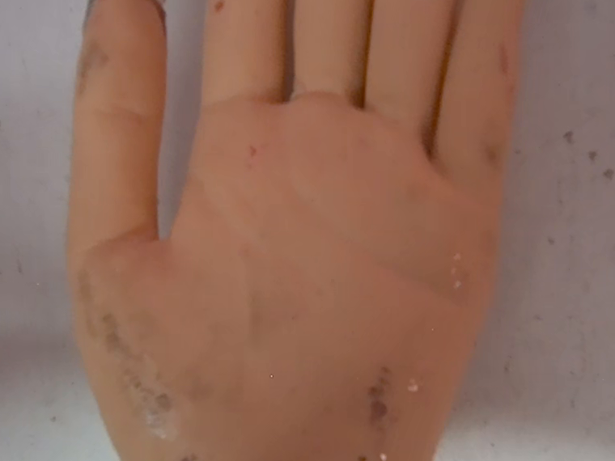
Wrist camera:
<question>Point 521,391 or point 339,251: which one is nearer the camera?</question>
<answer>point 339,251</answer>
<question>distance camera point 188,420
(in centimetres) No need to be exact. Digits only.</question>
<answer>10</answer>
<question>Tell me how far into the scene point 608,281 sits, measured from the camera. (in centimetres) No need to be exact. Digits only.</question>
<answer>12</answer>
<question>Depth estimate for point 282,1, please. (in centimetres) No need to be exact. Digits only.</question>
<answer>12</answer>
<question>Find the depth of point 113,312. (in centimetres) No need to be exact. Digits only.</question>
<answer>11</answer>
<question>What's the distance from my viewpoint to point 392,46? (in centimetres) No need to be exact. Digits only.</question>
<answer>11</answer>
